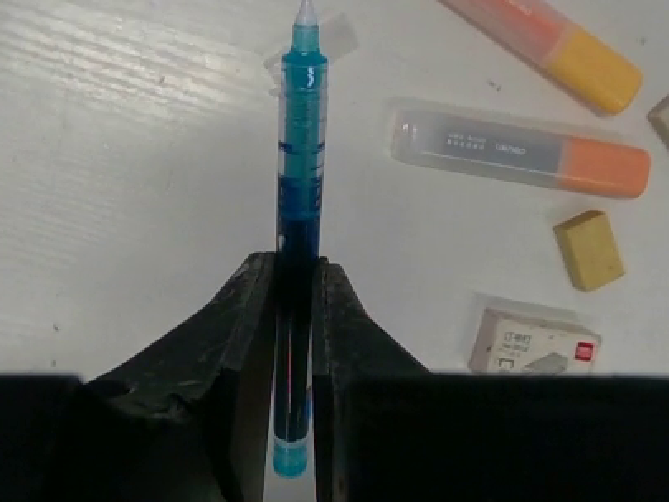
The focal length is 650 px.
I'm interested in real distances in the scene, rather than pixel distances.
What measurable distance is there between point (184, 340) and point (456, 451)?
68 mm

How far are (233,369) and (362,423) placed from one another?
0.172 ft

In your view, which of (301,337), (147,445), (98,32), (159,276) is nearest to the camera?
(147,445)

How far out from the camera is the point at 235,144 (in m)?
0.271

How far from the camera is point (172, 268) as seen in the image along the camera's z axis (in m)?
0.276

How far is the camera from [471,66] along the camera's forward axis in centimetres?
28.5

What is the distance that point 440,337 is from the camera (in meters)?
0.305

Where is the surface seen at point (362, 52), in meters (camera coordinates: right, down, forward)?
(0.012, -0.086, 0.275)

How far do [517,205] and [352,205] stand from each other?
7.8 centimetres

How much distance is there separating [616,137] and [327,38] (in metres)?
0.145

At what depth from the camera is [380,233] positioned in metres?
0.291

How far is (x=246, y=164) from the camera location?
0.274 metres

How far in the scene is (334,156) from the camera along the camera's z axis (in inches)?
11.04

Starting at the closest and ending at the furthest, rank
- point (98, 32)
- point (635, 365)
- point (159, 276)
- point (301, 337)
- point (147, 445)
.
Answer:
point (147, 445) < point (301, 337) < point (98, 32) < point (159, 276) < point (635, 365)

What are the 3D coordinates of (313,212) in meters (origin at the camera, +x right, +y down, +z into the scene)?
(-0.004, -0.008, 0.134)

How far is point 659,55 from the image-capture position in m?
0.302

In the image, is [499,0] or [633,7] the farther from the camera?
[633,7]

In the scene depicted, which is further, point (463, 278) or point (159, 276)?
point (463, 278)

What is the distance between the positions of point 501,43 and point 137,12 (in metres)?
0.158

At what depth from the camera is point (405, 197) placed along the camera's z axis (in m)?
0.290

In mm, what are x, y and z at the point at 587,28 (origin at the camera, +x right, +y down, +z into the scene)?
(116, -102, 292)

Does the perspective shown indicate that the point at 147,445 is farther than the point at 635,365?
No

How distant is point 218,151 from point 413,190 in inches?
3.45
